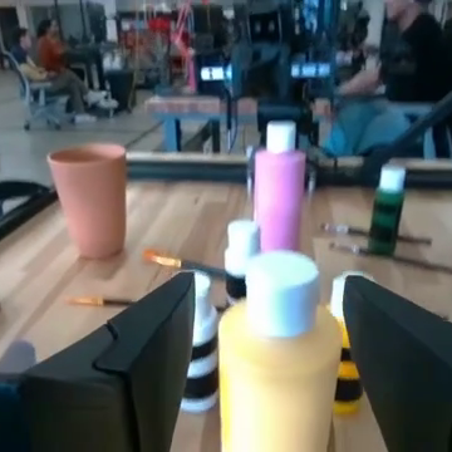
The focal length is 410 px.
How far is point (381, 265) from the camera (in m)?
0.47
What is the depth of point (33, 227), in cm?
57.5
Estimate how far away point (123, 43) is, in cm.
495.6
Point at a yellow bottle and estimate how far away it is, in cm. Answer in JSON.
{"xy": [279, 345], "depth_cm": 14.8}
